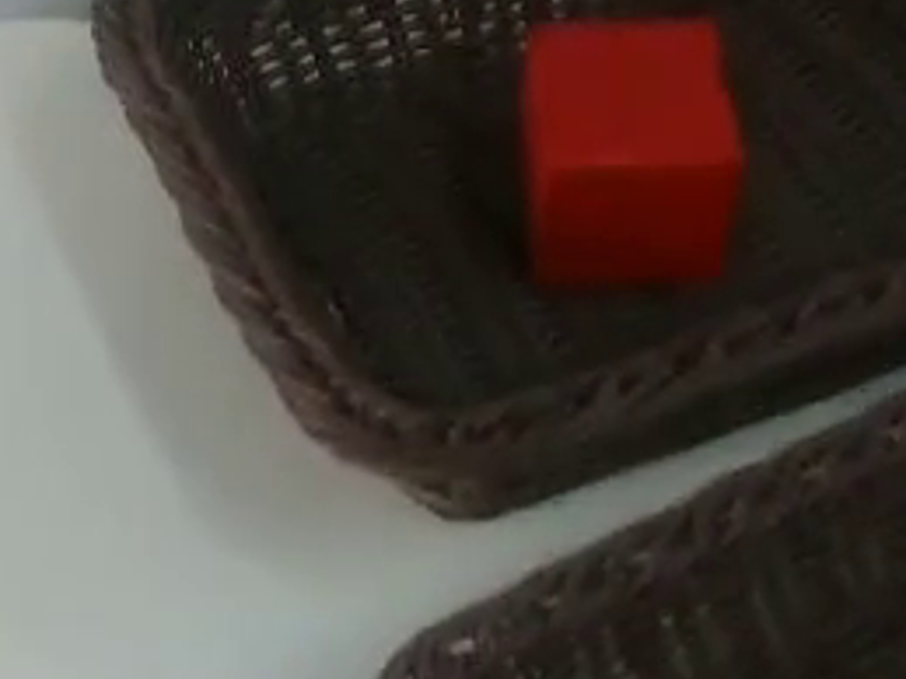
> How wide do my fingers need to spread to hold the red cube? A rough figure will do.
Around 5 centimetres, I'd say.
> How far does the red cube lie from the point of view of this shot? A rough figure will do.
That's 54 centimetres.
